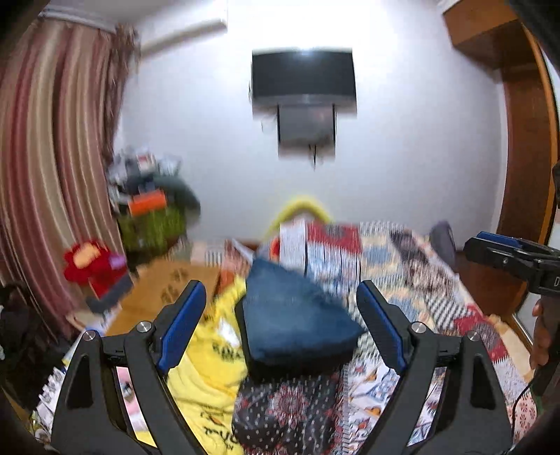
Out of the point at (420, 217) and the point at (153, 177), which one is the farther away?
The point at (420, 217).

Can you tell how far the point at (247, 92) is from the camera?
135 centimeters.

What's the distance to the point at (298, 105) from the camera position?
129 centimeters.

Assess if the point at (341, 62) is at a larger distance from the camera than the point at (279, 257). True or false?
True.

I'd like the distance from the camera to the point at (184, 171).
162 centimeters.

